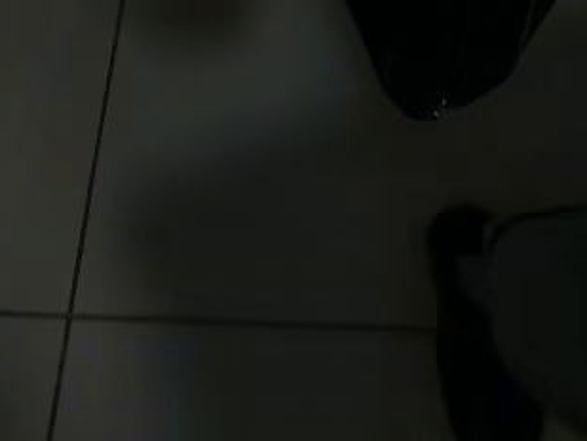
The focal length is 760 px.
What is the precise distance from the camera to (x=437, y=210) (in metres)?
0.606

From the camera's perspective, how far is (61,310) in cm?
62.2

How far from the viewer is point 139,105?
0.663 metres

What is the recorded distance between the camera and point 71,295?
62.4cm

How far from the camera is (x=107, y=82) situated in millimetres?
674

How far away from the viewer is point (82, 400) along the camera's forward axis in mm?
600

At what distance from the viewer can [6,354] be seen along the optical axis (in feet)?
2.028

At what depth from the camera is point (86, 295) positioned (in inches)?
24.51
